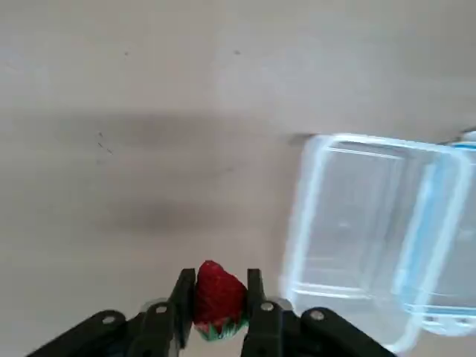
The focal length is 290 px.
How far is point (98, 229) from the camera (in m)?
0.31
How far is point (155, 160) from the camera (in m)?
0.30
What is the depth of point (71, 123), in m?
0.28
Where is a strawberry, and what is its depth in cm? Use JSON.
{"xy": [217, 297], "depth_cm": 14.0}
